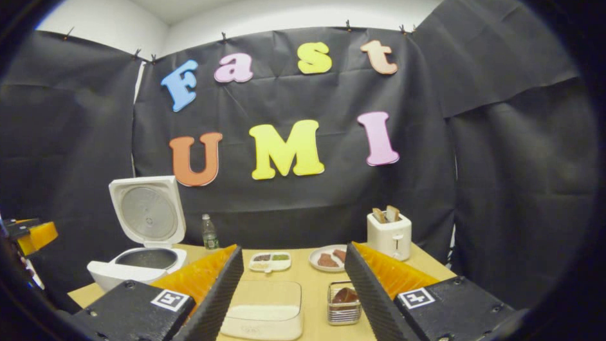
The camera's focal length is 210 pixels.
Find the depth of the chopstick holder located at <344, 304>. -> The chopstick holder located at <344, 304> sits about 33.0 cm away.
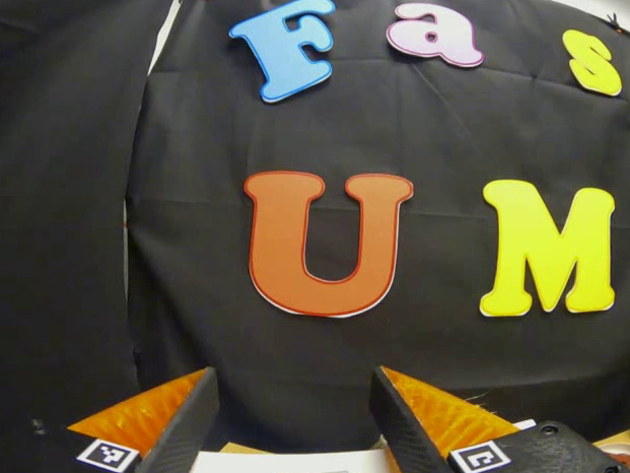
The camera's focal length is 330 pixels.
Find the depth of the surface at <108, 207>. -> The surface at <108, 207> sits about 54.3 cm away.
